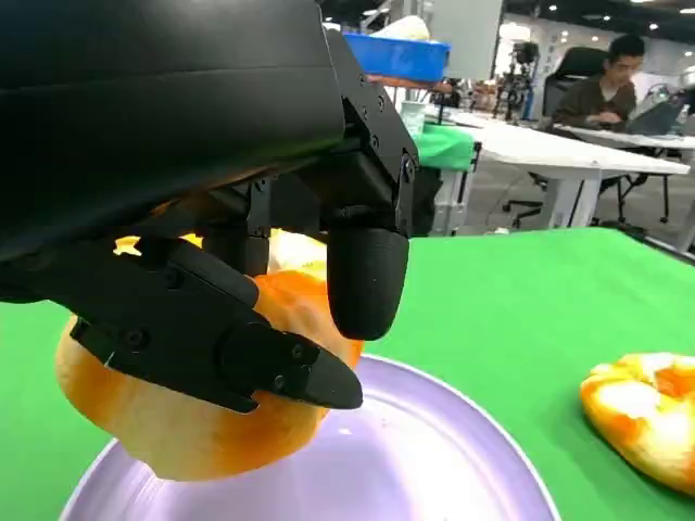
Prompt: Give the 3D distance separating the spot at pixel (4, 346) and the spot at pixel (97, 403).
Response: 24.4 centimetres

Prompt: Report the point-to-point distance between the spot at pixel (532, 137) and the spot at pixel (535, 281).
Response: 101.4 centimetres

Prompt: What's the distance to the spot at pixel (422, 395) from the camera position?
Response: 24.8 centimetres

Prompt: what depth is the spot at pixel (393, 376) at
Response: 25.9 centimetres

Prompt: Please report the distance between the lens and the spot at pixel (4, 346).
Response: 28.8 centimetres

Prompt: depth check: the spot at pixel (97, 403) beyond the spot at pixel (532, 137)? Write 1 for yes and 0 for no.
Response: 0

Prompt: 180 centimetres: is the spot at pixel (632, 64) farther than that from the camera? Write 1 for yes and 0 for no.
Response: 1

